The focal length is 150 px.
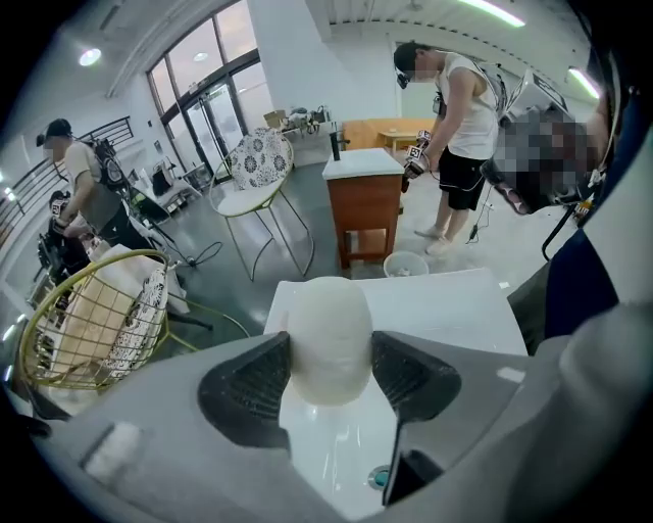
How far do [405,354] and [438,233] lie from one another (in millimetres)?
1579

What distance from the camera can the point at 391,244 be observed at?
1.037 meters

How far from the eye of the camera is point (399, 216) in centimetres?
165.2

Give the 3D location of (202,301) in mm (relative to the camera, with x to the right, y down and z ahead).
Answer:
(-901, 312, 897)

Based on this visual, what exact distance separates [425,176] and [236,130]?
4.335 m

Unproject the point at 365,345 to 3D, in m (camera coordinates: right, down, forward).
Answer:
(0.023, 0.054, 0.087)

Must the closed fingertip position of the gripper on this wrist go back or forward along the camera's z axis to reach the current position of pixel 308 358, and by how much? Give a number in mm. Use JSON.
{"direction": "back", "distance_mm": 27}

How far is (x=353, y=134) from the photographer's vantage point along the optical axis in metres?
2.486

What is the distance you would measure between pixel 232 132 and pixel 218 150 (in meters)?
0.651

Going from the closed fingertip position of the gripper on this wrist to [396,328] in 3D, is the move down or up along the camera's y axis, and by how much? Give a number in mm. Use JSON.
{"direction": "down", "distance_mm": 50}

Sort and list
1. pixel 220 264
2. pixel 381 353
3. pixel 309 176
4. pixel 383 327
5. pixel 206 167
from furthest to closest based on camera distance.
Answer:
pixel 206 167
pixel 309 176
pixel 220 264
pixel 383 327
pixel 381 353

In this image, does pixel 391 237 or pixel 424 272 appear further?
pixel 391 237

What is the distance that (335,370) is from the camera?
0.081 m

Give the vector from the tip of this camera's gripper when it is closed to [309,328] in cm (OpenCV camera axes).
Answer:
(-1.9, -1.3, -2.7)

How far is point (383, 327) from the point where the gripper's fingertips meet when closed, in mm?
131

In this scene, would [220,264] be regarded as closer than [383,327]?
No

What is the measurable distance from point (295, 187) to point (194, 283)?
1.689 metres

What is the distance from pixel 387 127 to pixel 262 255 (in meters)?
3.175

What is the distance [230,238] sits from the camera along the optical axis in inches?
54.91

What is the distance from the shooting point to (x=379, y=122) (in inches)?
89.20

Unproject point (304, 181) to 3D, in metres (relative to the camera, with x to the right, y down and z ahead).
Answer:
(-0.362, -1.143, 2.139)

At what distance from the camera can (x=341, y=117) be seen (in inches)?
91.43

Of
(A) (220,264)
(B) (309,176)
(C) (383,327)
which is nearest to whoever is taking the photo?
(C) (383,327)

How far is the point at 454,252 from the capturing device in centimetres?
117.4

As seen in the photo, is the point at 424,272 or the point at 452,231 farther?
the point at 452,231

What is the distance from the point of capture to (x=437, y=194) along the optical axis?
1891 mm

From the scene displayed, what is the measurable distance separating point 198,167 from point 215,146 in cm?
87.6
